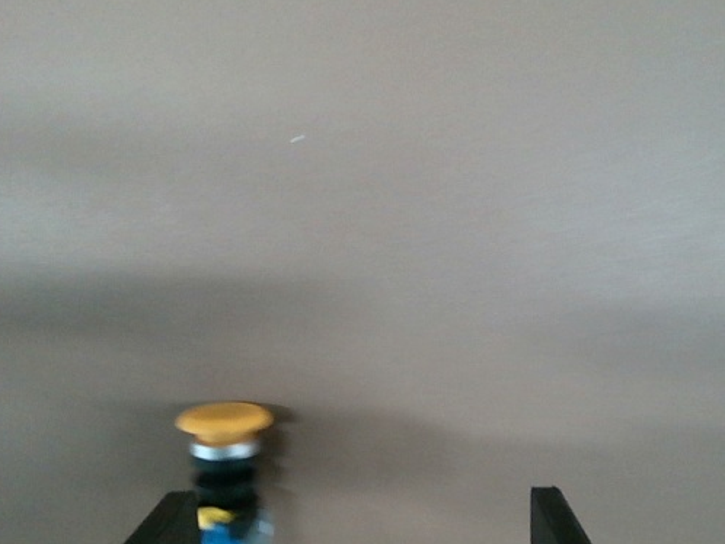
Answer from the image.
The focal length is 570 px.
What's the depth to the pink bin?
The camera can't see the pink bin from here.
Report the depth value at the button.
10.4 inches.
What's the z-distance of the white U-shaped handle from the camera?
I don't see the white U-shaped handle anywhere in the frame.
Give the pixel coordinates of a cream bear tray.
This photo doesn't show any cream bear tray.
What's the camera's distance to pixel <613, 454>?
10.3 inches.
